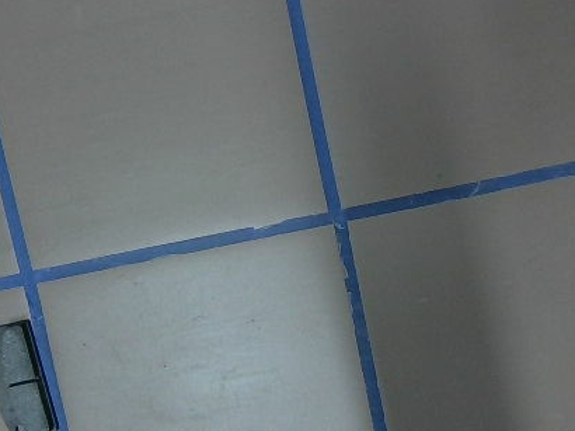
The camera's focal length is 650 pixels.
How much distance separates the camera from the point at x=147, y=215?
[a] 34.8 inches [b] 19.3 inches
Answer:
b
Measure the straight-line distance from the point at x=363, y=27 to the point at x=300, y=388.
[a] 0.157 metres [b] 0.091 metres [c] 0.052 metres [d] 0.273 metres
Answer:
d
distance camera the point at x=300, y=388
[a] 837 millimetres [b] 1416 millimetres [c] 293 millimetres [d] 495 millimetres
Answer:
d
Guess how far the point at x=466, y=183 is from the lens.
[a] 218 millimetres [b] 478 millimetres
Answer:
b
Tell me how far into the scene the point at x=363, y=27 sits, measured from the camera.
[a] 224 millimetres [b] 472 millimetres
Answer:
b
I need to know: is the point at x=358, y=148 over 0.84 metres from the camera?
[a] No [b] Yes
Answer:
a
